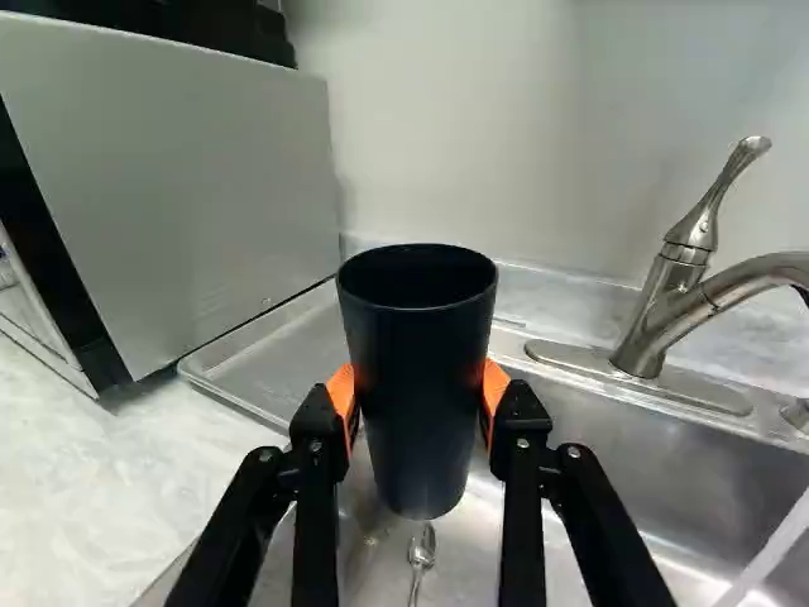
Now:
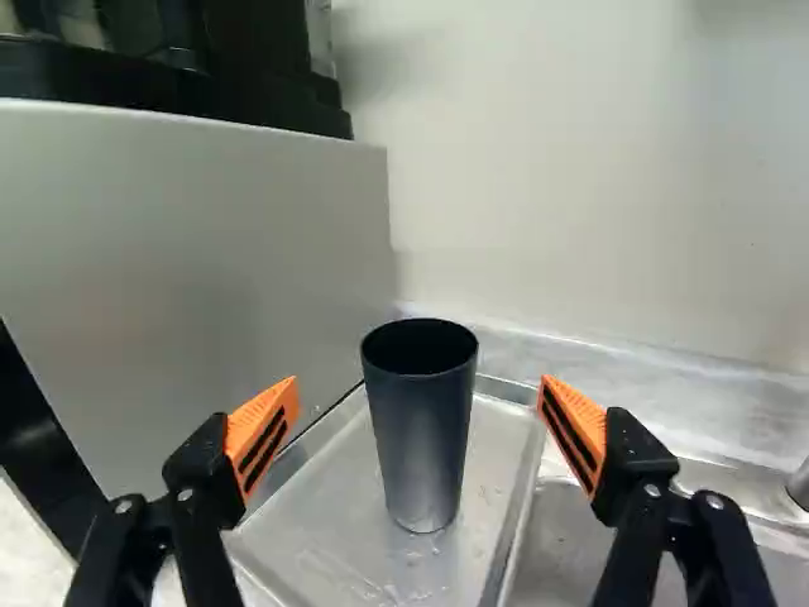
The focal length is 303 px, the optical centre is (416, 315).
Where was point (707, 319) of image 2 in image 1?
[572, 238]
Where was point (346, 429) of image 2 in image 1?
[294, 322]
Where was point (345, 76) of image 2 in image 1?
[290, 10]
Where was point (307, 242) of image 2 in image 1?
[254, 154]
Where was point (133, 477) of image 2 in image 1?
[122, 311]
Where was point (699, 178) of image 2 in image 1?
[569, 123]
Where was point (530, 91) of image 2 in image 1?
[447, 38]
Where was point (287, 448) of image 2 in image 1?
[243, 326]
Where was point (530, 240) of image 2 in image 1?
[448, 172]
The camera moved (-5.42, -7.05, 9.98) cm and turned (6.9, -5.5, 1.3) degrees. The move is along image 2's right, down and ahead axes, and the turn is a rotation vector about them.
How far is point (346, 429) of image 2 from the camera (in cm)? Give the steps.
Same point in image 1: (294, 322)
Lens distortion: small
Without the rotation = (294, 322) rotated by (-6.9, 5.5, -1.3) degrees = (326, 360)
Parallax in y = 360 - 429 = -69 px
Pixels from centre = 360 - 315 = 45 px
Depth = (focal length * move down - pixels from centre * move ahead) / parallax = (303 * (-7.05) - 45 * 9.98) / (-69) = (-2136.15 - 449.1) / (-69) = -2585.25 / (-69) = 37.5 cm
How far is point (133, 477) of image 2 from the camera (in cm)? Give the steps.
Same point in image 1: (122, 311)
Lens distortion: small
Without the rotation = (122, 311) rotated by (-6.9, 5.5, -1.3) degrees = (173, 352)
Parallax in y = 352 - 477 = -125 px
Pixels from centre = 352 - 315 = 37 px
Depth = (focal length * move down - pixels from centre * move ahead) / parallax = (303 * (-7.05) - 37 * 9.98) / (-125) = (-2136.15 - 369.26) / (-125) = -2505.41 / (-125) = 20.0 cm
